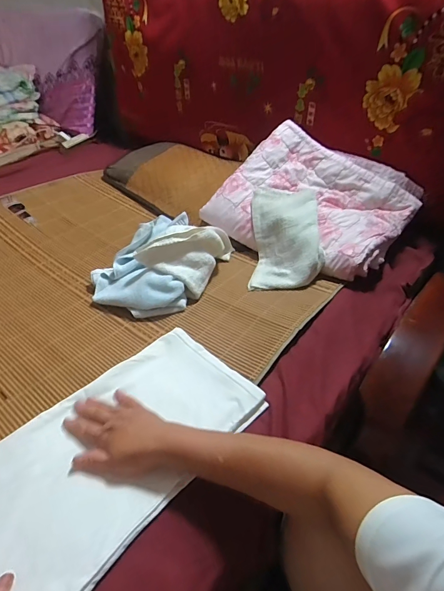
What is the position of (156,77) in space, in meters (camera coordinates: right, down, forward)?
(-0.230, -0.762, 1.246)

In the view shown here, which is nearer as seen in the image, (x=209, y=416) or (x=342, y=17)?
(x=209, y=416)

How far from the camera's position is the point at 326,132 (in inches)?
38.37

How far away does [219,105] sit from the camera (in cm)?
114.7

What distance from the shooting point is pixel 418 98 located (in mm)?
833

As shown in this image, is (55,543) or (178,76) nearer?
(55,543)

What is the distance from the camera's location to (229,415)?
1.783ft

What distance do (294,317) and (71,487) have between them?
1.515 ft

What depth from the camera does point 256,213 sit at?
89.0 cm

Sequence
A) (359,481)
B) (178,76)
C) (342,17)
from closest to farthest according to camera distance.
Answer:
(359,481)
(342,17)
(178,76)

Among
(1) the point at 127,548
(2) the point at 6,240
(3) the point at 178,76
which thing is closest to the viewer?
(1) the point at 127,548

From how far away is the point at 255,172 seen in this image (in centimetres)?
94.5

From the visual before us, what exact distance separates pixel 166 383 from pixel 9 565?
292 millimetres

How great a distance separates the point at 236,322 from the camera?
0.71m

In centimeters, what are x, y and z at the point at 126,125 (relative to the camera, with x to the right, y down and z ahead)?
(-38.9, -69.6, 146.1)

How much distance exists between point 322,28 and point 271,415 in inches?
35.82

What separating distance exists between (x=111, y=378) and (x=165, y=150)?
933 mm

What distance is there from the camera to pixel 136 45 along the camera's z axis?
1236mm

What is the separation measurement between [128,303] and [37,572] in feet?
1.48

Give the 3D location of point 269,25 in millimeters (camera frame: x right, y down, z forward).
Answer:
(126, -722, 954)

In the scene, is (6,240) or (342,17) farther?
(6,240)

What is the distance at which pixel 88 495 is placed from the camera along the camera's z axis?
0.46 meters

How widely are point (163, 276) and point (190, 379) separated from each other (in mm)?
238
